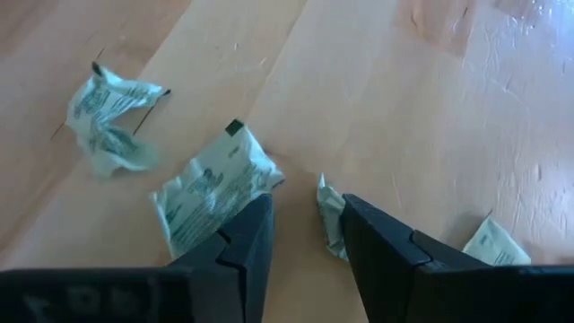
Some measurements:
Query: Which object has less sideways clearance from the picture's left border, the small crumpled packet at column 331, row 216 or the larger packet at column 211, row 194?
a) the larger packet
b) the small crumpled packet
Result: a
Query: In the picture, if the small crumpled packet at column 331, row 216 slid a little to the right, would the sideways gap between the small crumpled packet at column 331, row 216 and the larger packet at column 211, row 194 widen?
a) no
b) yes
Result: b
